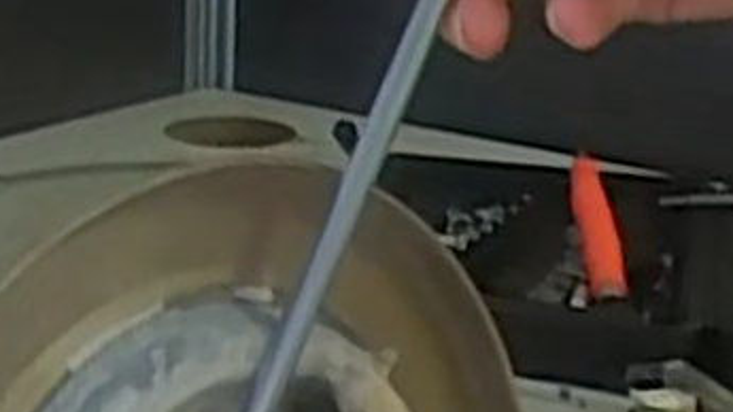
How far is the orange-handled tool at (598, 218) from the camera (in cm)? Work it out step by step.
Edge pixels: (582, 154), (612, 299)
Real size parallel to the image plane ≈ 6.5 cm
Size in the image = √((612 - 582)² + (299 - 154)²) = 148 px
Focal length ≈ 1490 px
Depth = focal length × real size / size in the image = 1490 × 6.5 / 148 = 65.4 cm
